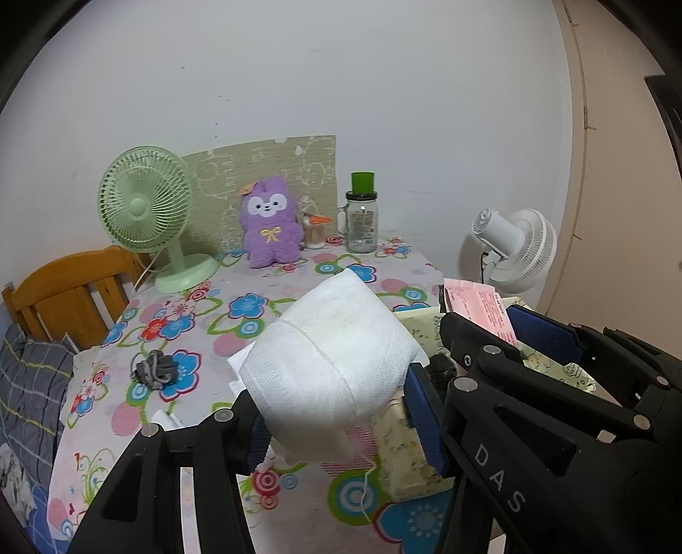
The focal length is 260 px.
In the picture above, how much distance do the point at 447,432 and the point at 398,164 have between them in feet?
2.412

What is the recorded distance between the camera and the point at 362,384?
97mm

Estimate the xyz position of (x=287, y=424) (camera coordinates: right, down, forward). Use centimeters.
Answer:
(-2.0, 4.5, 8.4)

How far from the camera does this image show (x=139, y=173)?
320mm

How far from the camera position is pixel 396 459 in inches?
5.74

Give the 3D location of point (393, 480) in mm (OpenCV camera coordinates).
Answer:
(35, 131, 153)

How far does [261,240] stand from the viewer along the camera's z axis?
1.791 feet

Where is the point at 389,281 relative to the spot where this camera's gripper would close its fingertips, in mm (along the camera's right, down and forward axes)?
(88, -65, 368)

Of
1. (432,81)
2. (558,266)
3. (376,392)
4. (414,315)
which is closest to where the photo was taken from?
(376,392)

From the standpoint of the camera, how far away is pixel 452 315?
12.2cm

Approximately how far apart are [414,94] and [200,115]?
57.1 cm

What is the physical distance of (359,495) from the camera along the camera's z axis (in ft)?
0.610

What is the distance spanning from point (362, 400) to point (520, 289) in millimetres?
783

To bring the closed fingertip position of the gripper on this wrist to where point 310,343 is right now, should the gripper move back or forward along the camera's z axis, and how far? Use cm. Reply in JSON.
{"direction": "back", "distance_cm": 2.7}

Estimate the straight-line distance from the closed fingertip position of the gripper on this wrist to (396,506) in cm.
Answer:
16.2

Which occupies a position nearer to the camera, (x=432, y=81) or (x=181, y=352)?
(x=181, y=352)

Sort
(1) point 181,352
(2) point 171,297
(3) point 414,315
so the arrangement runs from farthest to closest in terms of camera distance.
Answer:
(2) point 171,297
(1) point 181,352
(3) point 414,315

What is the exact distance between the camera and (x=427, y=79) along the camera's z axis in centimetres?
52.7

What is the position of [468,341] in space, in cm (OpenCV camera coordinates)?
(5.5, 1.9, 10.5)

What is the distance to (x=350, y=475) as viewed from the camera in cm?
20.5

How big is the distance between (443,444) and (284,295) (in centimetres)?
43.2

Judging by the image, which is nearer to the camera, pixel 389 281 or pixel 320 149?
pixel 389 281

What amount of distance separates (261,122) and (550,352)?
69.3 centimetres

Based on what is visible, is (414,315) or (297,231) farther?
(297,231)

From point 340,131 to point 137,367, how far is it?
0.666 m

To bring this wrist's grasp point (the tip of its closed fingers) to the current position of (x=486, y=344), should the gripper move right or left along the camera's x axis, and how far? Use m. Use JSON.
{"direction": "right", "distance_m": 0.058}

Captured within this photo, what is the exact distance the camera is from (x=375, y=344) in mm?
109
